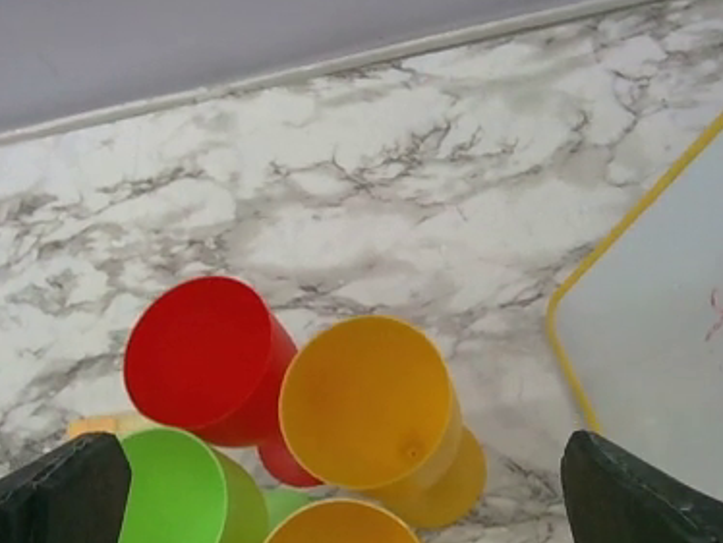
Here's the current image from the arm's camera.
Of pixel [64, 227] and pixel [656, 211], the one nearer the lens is pixel [656, 211].
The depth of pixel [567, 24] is 62 centimeters.
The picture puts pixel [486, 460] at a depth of 48 centimeters.
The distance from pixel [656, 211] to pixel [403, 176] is 23 centimeters.
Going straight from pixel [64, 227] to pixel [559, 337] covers 44 centimeters.
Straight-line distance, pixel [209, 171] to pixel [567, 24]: 31 centimeters.
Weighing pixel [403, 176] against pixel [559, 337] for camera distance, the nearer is pixel [559, 337].
